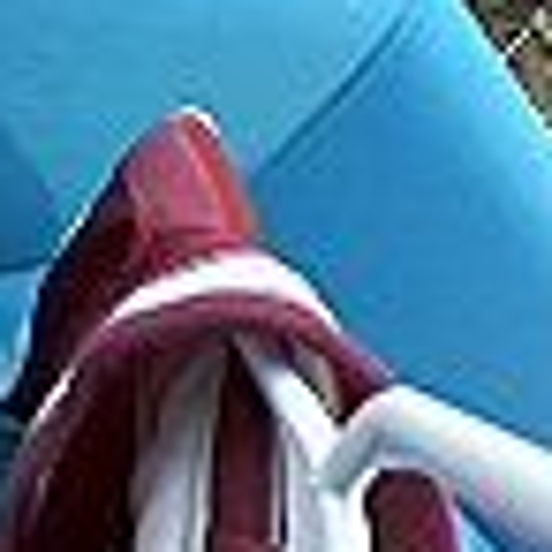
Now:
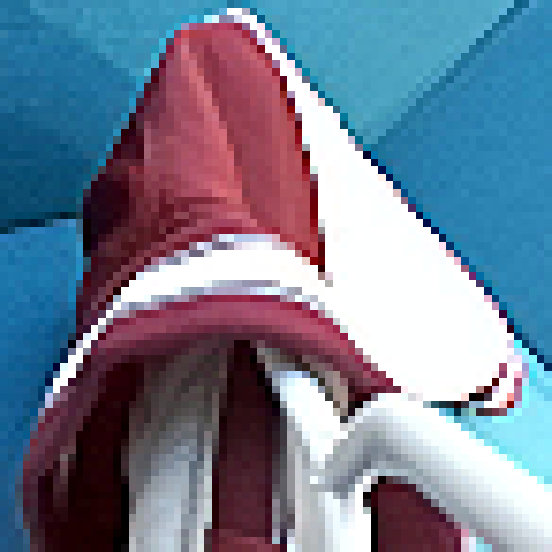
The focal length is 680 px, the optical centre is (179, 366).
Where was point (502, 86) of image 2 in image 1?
[331, 165]
